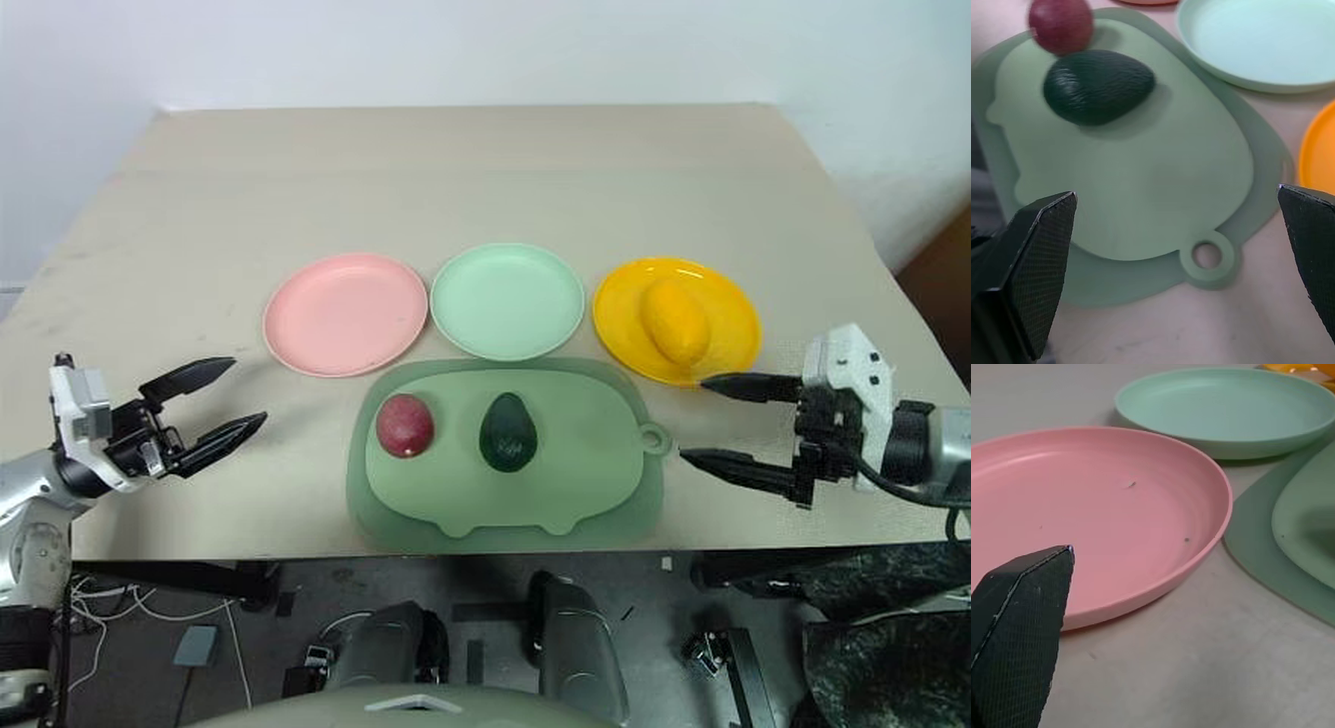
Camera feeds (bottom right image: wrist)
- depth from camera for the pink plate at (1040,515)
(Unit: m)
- The pink plate at (1040,515) sits about 0.257m away.
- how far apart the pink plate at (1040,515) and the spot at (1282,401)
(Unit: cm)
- About 25.9cm, straight-line.
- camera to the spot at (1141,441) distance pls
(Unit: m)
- It's roughly 0.301m from the lens.
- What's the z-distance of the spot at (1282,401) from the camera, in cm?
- 38.8cm or so.
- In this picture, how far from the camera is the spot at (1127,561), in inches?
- About 8.7in.
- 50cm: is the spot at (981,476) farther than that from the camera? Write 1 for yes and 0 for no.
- 0
